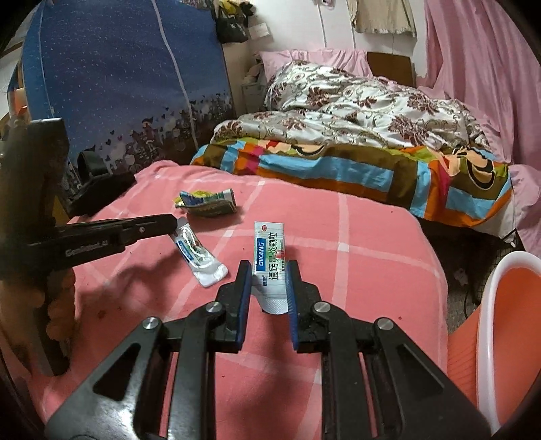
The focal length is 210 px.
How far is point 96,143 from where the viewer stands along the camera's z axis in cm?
64.6

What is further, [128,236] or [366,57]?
[366,57]

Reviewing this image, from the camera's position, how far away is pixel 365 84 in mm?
853

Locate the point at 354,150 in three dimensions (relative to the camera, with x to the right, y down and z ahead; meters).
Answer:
(0.239, -0.174, 0.503)

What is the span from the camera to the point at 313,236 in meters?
0.178

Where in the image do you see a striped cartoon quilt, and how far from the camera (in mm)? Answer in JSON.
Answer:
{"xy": [355, 173], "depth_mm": 506}

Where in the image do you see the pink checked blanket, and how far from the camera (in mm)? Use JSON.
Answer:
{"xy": [338, 244], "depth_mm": 168}

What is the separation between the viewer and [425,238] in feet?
0.612

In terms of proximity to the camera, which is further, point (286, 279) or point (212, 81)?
point (212, 81)

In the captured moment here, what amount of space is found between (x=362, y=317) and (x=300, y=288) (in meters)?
0.060

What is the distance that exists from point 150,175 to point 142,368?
37.7 cm

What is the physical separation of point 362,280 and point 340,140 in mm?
601

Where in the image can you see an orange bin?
(500, 305)

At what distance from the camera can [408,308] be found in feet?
0.373

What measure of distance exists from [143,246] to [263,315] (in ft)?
0.508

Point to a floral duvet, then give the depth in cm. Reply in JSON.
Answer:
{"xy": [365, 105], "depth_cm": 76.3}

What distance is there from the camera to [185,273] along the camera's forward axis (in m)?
0.158

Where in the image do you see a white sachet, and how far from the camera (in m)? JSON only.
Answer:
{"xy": [269, 261], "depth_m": 0.134}

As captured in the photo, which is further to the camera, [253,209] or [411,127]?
[411,127]

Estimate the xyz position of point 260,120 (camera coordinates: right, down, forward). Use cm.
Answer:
(-2.2, -41.7, 84.8)

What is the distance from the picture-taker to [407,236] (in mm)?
177

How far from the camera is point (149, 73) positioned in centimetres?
80.6
